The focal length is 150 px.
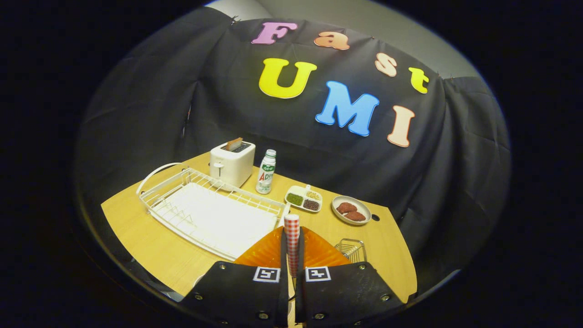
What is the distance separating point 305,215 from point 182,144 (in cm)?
95.2

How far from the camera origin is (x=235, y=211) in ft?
1.392

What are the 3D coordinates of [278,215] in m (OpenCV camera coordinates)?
(-0.053, 0.170, 0.467)

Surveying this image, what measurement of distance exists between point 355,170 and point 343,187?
0.145 metres

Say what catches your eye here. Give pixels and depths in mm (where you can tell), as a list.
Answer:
- ribbed orange plate (267,253): 83 mm
- table (150,246)
- white toaster (232,163): 460 mm
- small wire basket (351,249)
- white dish rack (210,214): 371 mm
- green-capped bottle (265,172): 532 mm

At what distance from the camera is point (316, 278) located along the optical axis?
54 millimetres

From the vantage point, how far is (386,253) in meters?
0.377

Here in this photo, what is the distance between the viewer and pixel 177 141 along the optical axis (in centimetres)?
73.8

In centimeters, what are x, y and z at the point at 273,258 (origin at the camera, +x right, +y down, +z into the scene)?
(-1.3, 6.4, 7.7)

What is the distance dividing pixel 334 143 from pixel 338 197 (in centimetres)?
35.7

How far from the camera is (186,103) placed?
67.4 cm

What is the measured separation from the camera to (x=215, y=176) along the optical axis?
0.472 m

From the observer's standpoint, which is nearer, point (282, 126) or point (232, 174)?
point (232, 174)

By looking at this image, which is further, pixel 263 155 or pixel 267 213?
pixel 263 155

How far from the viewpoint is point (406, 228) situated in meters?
0.742

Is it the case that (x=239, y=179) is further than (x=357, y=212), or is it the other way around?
(x=357, y=212)

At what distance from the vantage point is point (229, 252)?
282mm

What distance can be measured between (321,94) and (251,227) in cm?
79.5
